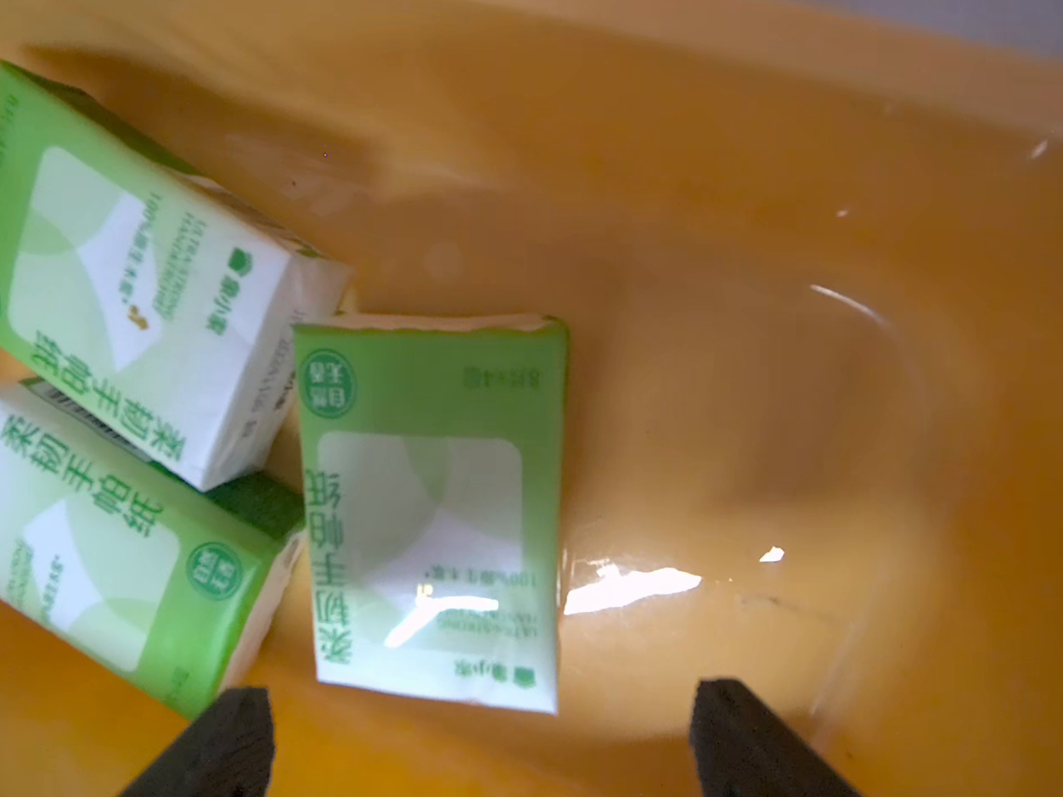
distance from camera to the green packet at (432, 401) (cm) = 10.7
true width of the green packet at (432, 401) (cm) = 5.0
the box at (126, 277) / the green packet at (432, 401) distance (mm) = 67
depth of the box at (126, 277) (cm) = 11.5
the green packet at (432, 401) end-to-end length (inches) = 2.9
